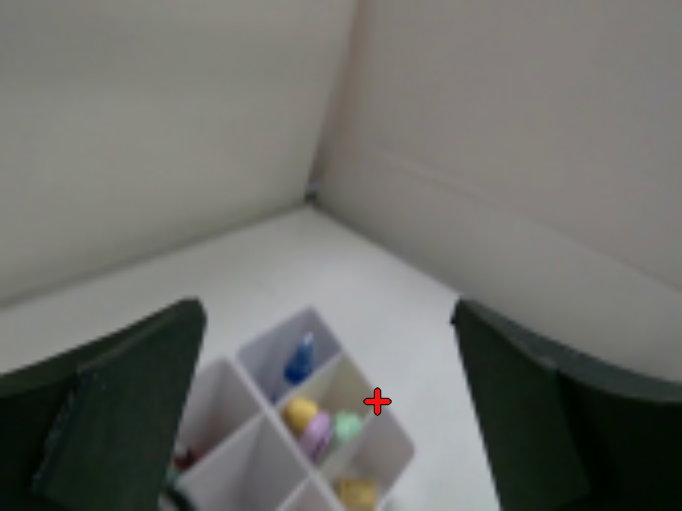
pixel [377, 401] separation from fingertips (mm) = 241
